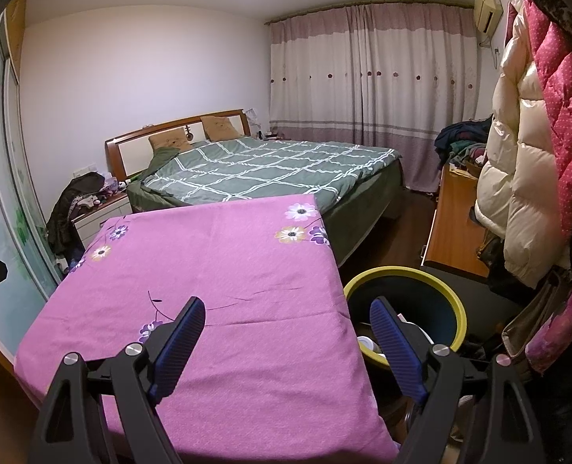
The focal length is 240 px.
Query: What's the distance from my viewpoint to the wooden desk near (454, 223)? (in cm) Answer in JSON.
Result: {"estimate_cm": 84.1}
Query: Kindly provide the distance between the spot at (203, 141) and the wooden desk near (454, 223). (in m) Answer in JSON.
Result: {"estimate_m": 2.588}
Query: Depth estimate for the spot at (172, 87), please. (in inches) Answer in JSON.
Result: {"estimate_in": 86.7}
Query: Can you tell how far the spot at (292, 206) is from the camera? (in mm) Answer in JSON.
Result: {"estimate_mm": 586}
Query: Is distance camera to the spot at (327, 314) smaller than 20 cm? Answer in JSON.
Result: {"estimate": false}
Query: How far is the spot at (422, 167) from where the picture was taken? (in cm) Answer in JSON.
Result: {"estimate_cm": 250.1}
